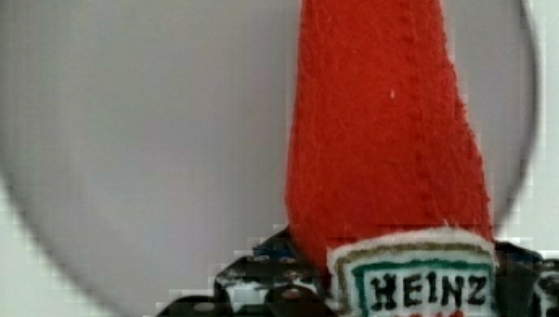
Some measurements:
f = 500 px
range to the spot at column 252, row 309:
113 mm
depth reading for the spot at column 400, row 194:
136 mm
direct distance the spot at column 423, row 243–the spot at column 252, row 309:
47 mm
estimated depth of the spot at column 215, row 121:
212 mm
the spot at column 423, row 243 vs the spot at column 124, row 65 nearer:
the spot at column 423, row 243
